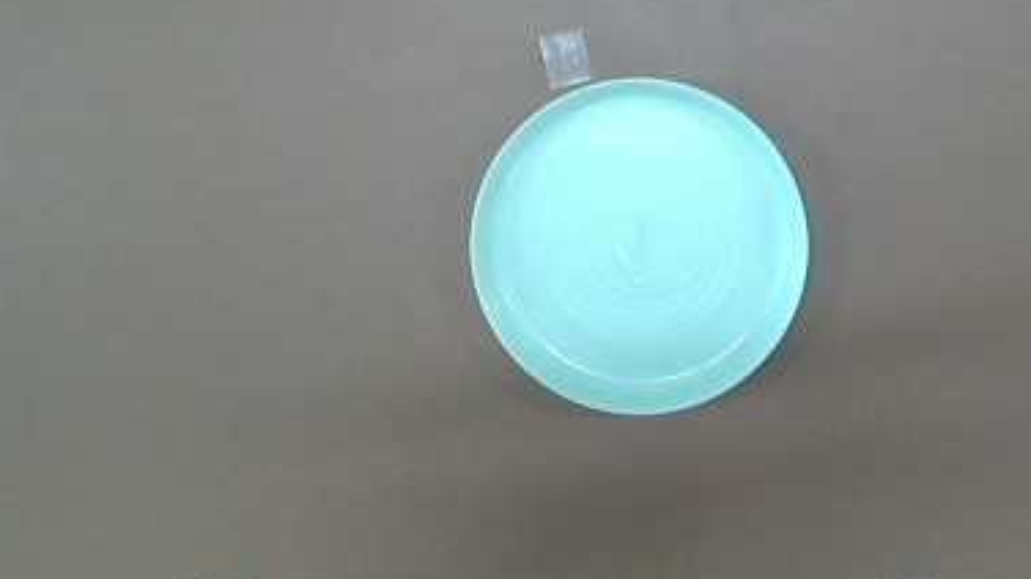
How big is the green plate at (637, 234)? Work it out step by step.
True size ≈ 18.5 cm
Edge pixels: (472, 246), (807, 246)
Size in pixels = 807 - 472 = 335 px
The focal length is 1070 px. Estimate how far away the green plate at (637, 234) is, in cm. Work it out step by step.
Depth = focal length * true size / size in pixels = 1070 * 18.5 / 335 = 59.1 cm
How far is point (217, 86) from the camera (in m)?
0.59
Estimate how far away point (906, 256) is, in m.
0.59
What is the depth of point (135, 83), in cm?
59.6
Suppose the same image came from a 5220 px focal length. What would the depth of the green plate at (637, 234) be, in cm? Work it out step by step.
Depth = focal length * true size / size in pixels = 5220 * 18.5 / 335 = 288.3 cm
